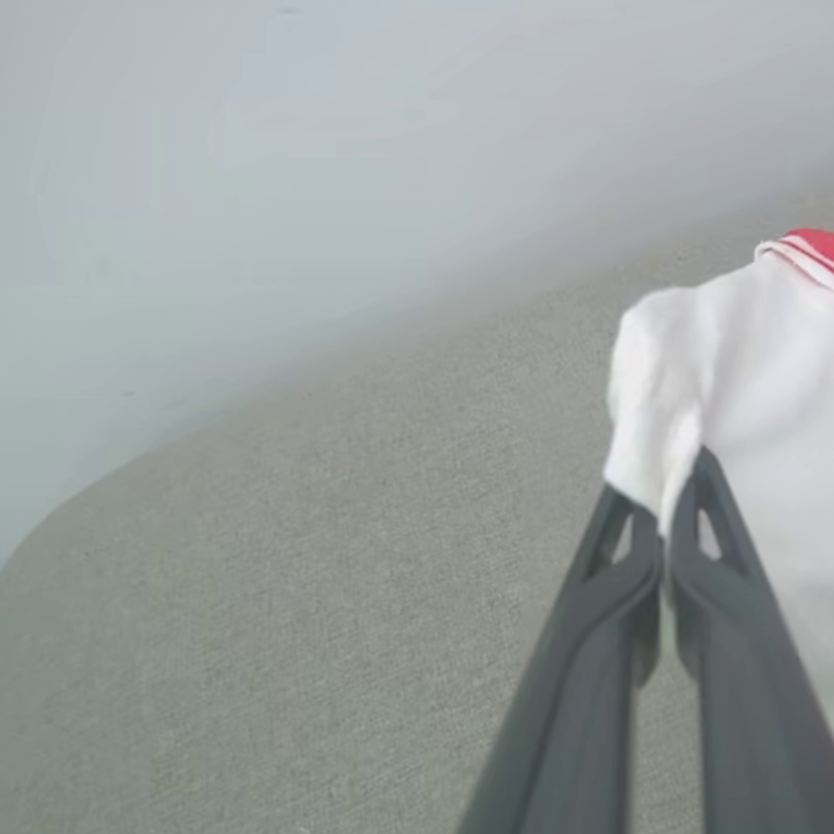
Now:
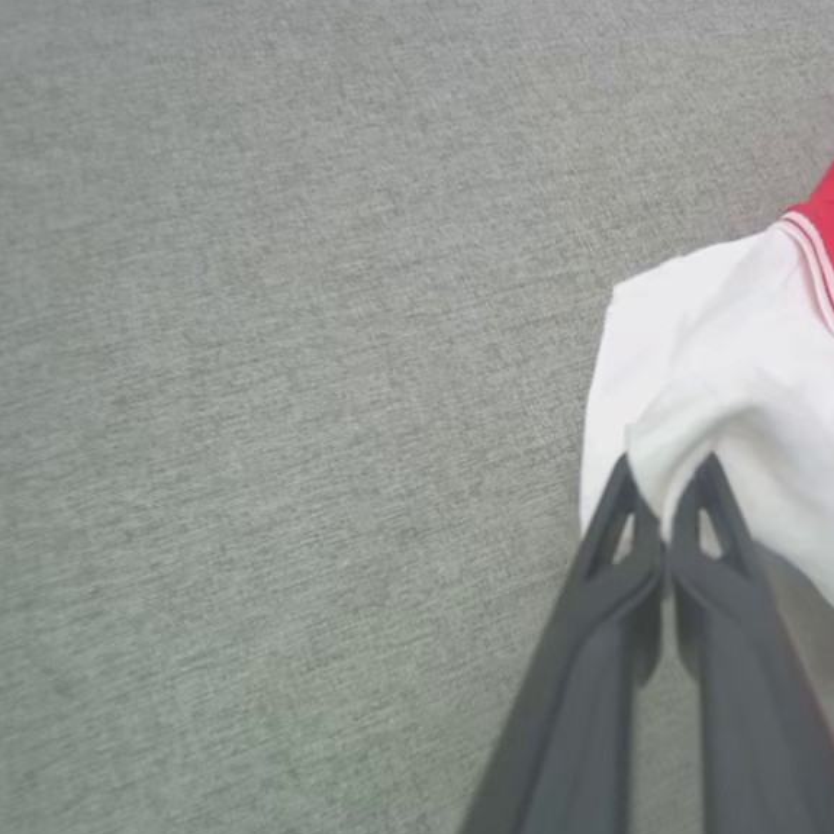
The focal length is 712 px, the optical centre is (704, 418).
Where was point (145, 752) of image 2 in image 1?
out of view
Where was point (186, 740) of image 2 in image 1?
out of view
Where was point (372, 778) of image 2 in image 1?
out of view
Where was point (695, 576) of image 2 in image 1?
on the gripper
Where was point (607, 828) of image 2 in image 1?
on the gripper
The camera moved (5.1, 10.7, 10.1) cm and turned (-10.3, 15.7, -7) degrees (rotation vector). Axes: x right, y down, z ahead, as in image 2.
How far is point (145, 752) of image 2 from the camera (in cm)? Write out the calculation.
In image 1: out of view, so can't triangulate
Depth: about 14.8 cm
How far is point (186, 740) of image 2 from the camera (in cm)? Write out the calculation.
In image 1: out of view, so can't triangulate
Depth: about 15.0 cm
